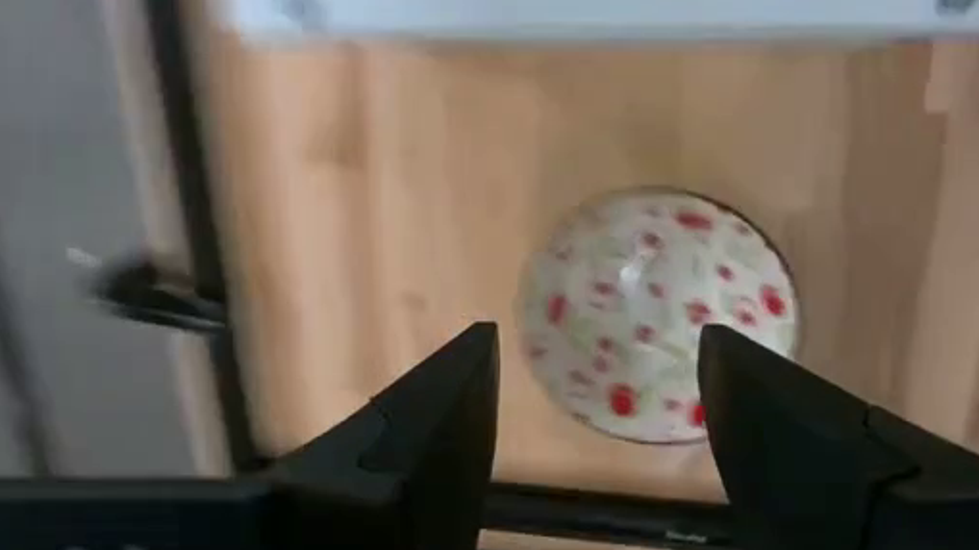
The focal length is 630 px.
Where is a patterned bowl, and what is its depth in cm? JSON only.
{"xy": [656, 266], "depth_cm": 31.6}
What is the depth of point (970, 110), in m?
0.28
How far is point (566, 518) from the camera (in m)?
0.37
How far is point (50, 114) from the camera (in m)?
1.23
